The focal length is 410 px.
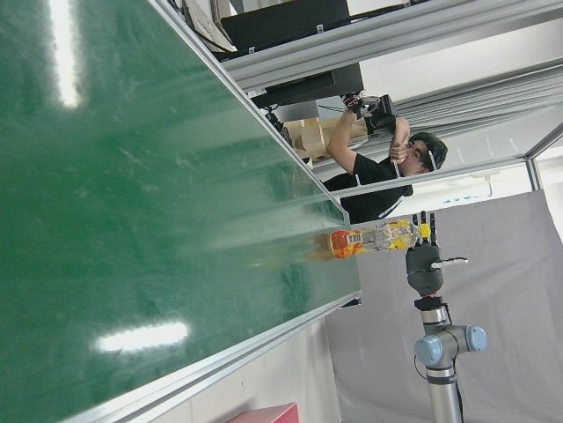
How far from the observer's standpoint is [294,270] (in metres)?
0.555

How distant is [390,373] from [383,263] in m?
0.433

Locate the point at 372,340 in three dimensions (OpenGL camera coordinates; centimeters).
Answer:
(36.6, -52.7, -165.7)

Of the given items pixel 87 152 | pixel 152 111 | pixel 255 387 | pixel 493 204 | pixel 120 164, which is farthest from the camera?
pixel 493 204

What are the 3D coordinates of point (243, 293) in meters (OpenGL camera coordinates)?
(-0.034, -0.072, -0.353)

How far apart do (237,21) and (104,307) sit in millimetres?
1118

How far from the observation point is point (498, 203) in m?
1.586

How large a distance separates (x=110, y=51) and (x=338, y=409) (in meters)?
1.701

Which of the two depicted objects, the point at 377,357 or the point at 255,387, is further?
the point at 377,357

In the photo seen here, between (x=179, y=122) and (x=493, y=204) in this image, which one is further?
(x=493, y=204)

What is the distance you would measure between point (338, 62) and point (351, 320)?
1268 mm

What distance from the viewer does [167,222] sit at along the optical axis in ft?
0.826

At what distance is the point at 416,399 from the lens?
1.584 metres

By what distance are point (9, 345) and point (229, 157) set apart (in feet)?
0.867

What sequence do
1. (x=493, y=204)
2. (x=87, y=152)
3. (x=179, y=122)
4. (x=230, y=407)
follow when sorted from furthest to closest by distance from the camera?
(x=493, y=204)
(x=230, y=407)
(x=179, y=122)
(x=87, y=152)

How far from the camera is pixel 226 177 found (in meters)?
0.365

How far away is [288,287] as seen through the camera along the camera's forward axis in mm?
511

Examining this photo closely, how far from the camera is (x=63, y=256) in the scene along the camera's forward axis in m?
0.169

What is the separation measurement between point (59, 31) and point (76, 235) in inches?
3.93

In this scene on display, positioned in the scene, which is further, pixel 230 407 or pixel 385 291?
pixel 385 291

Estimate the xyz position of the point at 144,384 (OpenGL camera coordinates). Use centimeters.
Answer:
(-7.0, -8.8, -20.5)

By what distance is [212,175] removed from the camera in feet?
1.095

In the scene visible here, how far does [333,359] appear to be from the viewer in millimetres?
1697
